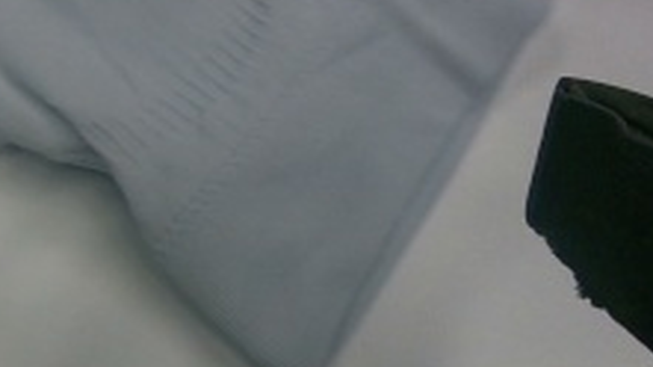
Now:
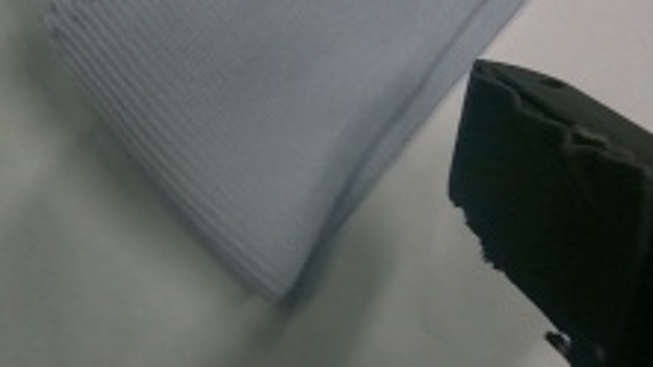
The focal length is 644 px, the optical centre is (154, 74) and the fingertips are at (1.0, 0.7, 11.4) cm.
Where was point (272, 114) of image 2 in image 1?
[289, 287]
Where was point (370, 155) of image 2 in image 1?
[354, 304]
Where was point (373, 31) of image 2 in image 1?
[342, 228]
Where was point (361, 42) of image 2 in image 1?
[336, 236]
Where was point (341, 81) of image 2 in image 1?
[328, 263]
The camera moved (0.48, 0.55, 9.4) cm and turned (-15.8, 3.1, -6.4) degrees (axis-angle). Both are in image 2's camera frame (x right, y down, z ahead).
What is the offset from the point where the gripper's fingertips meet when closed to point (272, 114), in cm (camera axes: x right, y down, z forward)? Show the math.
In image 1: (289, 287)
Lens distortion: small
With the camera's turn undone = (289, 287) rotated by (15.8, -3.1, 6.4) degrees = (233, 112)
Disparity in x = 233 - 272 = -39 px
Pixels from centre = 233 - 154 = 79 px
Depth = (focal length · move right - pixels from centre · move ahead) / disparity = (644 · 0.48 - 79 · 9.4) / (-39) = (309.12 - 742.6) / (-39) = -433.48 / (-39) = 11.1 cm
Right of the camera = (x - centre x) · depth / focal length = (272 - 154) · 11.1 / 644 = 2.0 cm
Down from the camera = (y - centre y) · depth / focal length = (114 - 74) · 11.1 / 644 = 0.7 cm
Offset = (right, down, depth) - fingertips = (2.0, 0.7, 11.1) - (1.0, 0.7, 11.4) = (1.0, 0.0, -0.3) cm
Between the fingers? yes
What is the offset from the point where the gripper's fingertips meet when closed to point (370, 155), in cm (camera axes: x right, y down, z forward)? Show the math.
In image 1: (354, 304)
Lens distortion: small
With the camera's turn undone = (354, 304) rotated by (15.8, -3.1, 6.4) degrees = (290, 133)
Disparity in x = 290 - 370 = -80 px
Pixels from centre = 290 - 154 = 136 px
Depth = (focal length · move right - pixels from centre · move ahead) / disparity = (644 · 0.48 - 136 · 9.4) / (-80) = (309.12 - 1278.4) / (-80) = -969.28 / (-80) = 12.1 cm
Right of the camera = (x - centre x) · depth / focal length = (370 - 154) · 12.1 / 644 = 4.1 cm
Down from the camera = (y - centre y) · depth / focal length = (155 - 74) · 12.1 / 644 = 1.5 cm
Offset = (right, down, depth) - fingertips = (4.1, 1.5, 12.1) - (1.0, 0.7, 11.4) = (3.1, 0.8, 0.7) cm
Between the fingers? maybe
